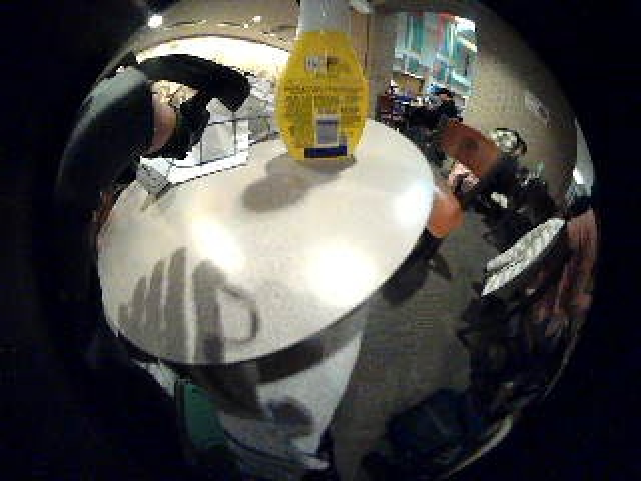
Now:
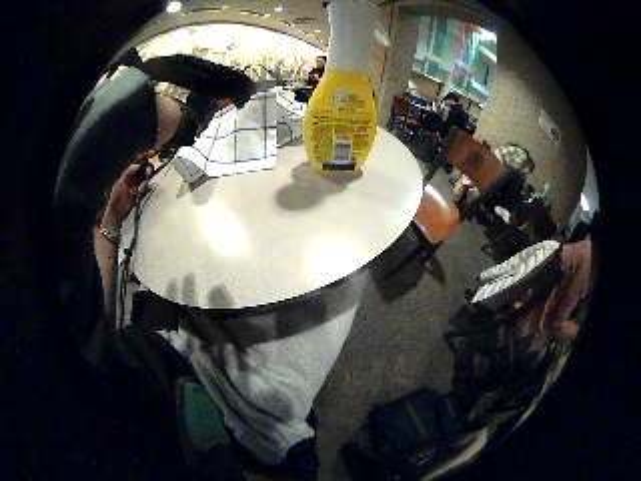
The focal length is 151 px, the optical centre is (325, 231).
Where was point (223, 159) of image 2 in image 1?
[188, 163]
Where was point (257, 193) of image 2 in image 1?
[226, 193]
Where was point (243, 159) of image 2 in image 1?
[210, 159]
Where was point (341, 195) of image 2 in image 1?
[332, 186]
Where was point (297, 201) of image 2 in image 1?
[278, 198]
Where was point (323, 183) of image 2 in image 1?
[308, 174]
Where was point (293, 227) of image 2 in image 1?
[268, 231]
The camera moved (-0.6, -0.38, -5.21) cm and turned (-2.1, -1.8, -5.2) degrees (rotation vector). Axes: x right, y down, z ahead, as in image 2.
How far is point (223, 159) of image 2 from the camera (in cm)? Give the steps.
Same point in image 1: (188, 163)
Lens distortion: too large to triangulate
Estimated depth ≈ 23.0 cm
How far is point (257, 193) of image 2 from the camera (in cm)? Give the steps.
Same point in image 1: (226, 193)
Lens distortion: too large to triangulate
Estimated depth ≈ 20.5 cm
